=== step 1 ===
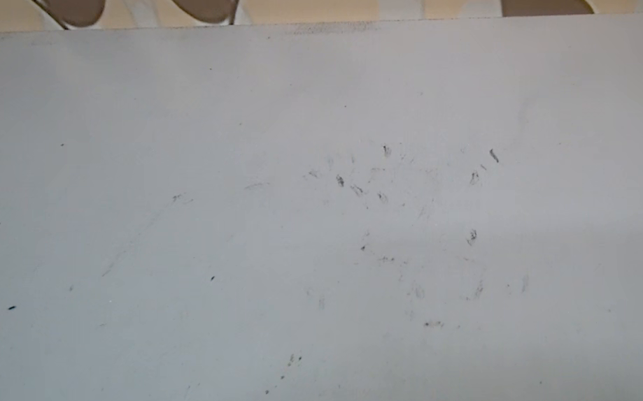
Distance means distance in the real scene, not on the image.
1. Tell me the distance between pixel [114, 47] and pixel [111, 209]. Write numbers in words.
Twenty-two centimetres
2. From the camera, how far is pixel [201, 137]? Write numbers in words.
Thirty-six centimetres
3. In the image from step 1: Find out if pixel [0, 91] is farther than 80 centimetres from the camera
No
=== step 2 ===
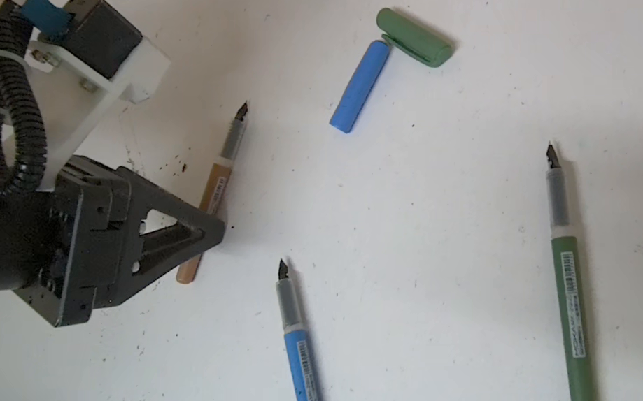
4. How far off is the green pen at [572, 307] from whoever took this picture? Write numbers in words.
Eighteen centimetres
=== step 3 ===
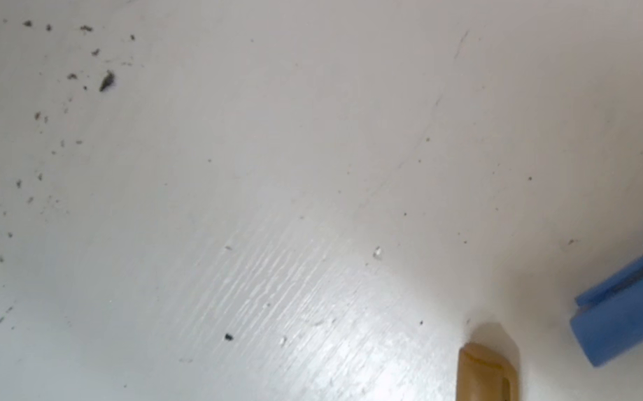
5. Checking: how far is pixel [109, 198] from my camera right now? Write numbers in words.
Sixteen centimetres
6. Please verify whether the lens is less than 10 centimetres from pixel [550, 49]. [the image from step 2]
No
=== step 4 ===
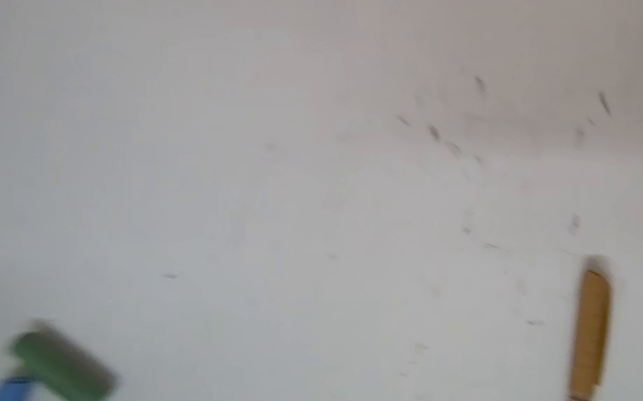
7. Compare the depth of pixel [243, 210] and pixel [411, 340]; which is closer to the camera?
Pixel [411, 340]
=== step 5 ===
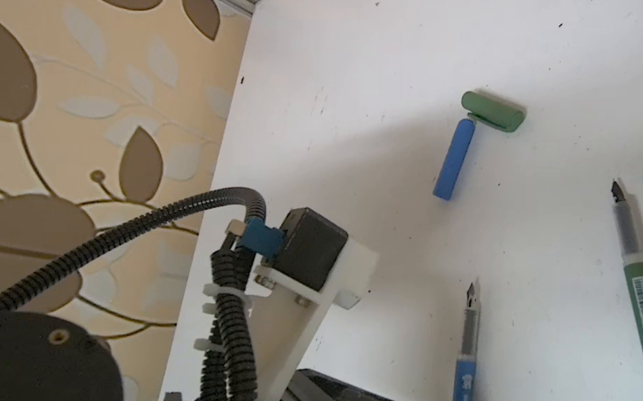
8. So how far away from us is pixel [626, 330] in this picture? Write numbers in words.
Twenty centimetres
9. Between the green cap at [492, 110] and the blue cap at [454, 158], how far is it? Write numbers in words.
Four centimetres
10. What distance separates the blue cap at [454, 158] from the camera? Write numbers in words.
Thirty-three centimetres
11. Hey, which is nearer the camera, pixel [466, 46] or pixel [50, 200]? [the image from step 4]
Pixel [466, 46]
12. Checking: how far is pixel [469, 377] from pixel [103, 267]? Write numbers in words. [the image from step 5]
Sixty-seven centimetres
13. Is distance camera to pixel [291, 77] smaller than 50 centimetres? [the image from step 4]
Yes
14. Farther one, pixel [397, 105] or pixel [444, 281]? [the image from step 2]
Pixel [397, 105]
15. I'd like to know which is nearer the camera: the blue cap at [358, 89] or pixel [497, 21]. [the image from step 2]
Pixel [497, 21]
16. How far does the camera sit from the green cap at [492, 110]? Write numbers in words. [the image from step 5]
Thirty-one centimetres
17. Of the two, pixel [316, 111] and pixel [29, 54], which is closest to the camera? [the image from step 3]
Pixel [316, 111]
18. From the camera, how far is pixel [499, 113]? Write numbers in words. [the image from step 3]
Twelve centimetres
